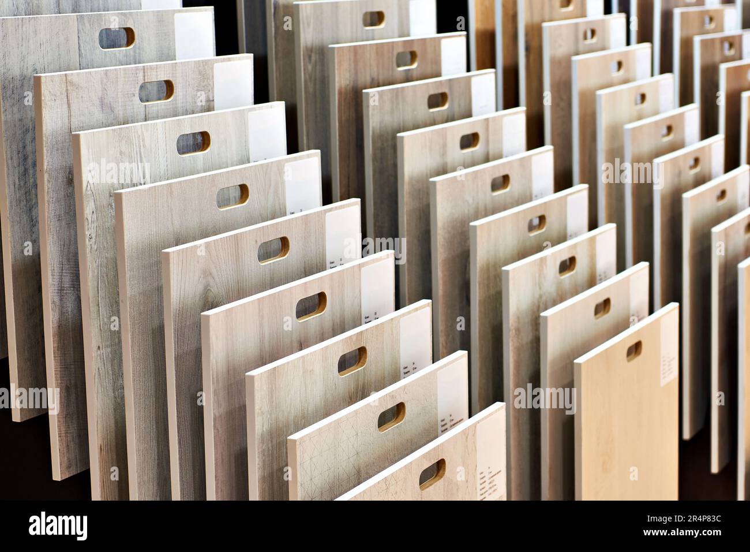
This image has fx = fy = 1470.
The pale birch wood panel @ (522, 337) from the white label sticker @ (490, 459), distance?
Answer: 1.2 ft
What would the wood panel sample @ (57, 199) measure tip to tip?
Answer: 2.0 ft
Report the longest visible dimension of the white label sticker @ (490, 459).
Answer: 0.4 ft
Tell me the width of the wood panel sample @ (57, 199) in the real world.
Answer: 1.1 ft
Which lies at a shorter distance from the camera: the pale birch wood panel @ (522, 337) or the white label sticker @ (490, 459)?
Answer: the white label sticker
